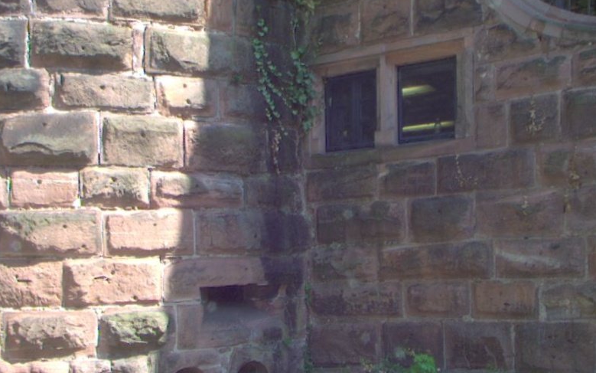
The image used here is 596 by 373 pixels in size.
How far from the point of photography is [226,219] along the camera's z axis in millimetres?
7415

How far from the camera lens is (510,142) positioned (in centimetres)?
715

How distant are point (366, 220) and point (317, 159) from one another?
2.85ft

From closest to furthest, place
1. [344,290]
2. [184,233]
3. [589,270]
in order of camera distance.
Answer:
[589,270], [184,233], [344,290]

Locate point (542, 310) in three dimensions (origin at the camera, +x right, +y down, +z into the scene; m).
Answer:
(2.24, 1.09, 6.84)

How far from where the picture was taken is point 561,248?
6.79 meters

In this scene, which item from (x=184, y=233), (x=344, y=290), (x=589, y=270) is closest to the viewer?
(x=589, y=270)

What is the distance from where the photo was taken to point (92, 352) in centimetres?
673

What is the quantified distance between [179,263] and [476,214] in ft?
9.41

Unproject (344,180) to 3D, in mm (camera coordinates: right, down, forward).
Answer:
(484, -53, 7941)

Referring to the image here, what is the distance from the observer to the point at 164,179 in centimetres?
712

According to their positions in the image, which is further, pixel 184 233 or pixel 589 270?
pixel 184 233

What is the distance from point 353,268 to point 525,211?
1818 mm

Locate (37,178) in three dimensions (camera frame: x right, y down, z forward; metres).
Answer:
(-2.34, -0.07, 6.81)

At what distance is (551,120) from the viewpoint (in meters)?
6.96

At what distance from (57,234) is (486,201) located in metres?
3.97

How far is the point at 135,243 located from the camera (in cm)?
692

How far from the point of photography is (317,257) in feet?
26.3

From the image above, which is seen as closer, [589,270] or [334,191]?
[589,270]

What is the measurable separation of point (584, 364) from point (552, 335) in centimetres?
37

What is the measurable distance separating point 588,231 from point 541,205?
0.47 m

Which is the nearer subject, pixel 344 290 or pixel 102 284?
pixel 102 284

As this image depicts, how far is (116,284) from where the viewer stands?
6.86 m
